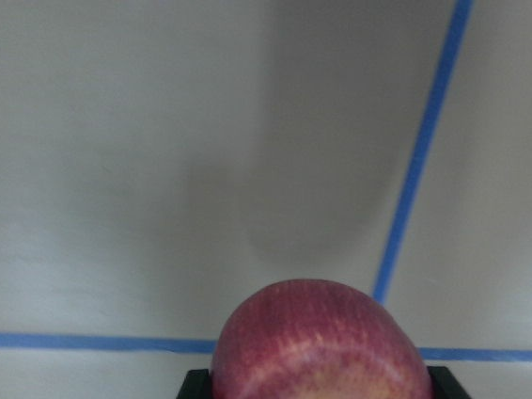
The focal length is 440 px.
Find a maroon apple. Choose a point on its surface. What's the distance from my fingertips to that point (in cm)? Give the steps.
Where the fingertips would meet: pixel (315, 384), depth ≈ 16.0 cm
Maroon apple: pixel (318, 371), depth ≈ 12.4 cm
Forward = object depth − fingertip depth = 12.4 − 16.0 = -3.6 cm
Right of the fingertips ≈ -0.2 cm
Down from the fingertips ≈ -1.7 cm
Total distance = √(forward² + right² + down²) = √((-3.6)² + (-0.2)² + (-1.7)²) = 4.0 cm
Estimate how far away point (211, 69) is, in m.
0.217
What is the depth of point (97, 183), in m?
0.224
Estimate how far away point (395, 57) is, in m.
0.234
